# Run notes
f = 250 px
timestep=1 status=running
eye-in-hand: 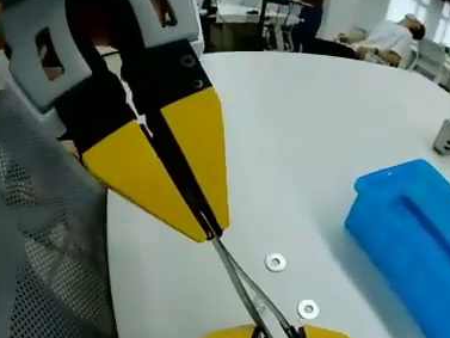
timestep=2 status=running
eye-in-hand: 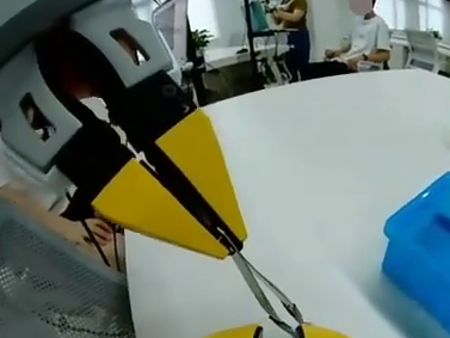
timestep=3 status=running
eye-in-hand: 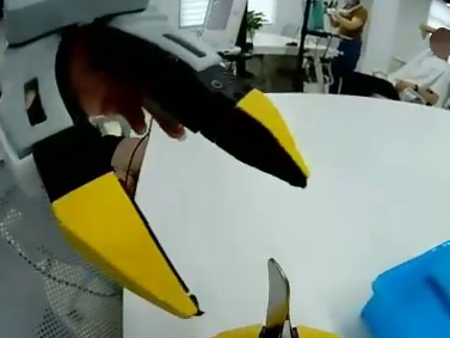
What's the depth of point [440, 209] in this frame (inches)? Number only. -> 10.6
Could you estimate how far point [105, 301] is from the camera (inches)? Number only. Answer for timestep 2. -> 7.8
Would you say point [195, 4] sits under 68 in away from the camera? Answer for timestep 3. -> Nope
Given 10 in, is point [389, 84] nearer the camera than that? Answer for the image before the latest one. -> Nope
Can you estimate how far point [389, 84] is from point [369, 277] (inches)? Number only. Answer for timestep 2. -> 26.2
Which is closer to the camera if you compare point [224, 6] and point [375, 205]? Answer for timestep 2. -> point [375, 205]
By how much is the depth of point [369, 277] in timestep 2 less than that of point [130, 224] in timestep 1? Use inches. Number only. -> 2.1
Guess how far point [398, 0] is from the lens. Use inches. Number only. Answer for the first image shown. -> 118.2
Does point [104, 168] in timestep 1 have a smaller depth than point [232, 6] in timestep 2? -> Yep
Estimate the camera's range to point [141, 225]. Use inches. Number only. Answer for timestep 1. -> 8.7
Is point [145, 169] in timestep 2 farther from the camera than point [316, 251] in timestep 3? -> Nope
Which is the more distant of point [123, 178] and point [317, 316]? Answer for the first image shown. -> point [317, 316]
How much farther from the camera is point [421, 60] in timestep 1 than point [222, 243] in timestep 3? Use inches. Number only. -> 63.4
